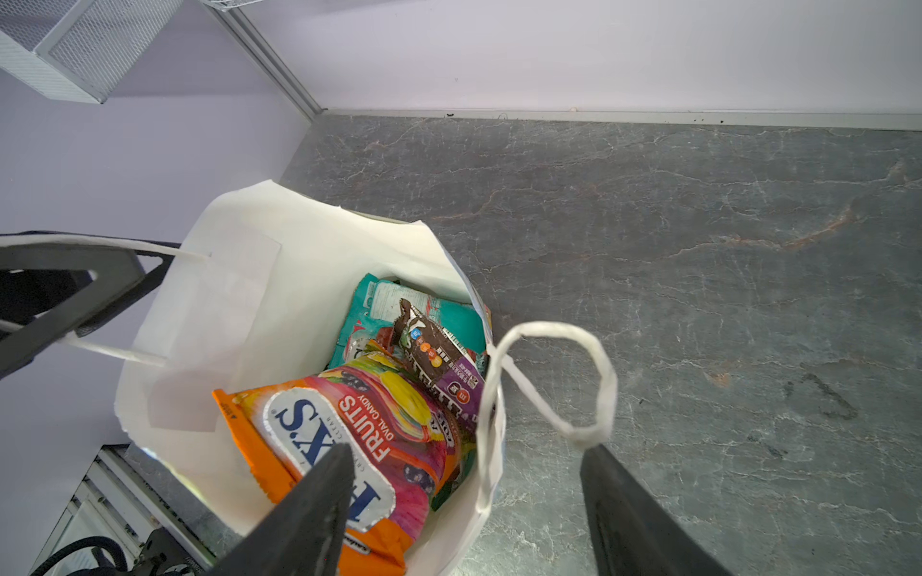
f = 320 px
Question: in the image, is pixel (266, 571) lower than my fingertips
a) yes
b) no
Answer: a

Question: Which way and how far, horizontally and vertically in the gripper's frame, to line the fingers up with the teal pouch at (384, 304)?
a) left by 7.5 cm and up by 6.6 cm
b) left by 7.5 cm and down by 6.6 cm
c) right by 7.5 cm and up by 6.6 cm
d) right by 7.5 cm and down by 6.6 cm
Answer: b

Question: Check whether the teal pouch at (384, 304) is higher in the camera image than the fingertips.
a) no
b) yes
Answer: b

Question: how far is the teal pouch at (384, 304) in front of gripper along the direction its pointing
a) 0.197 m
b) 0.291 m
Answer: a

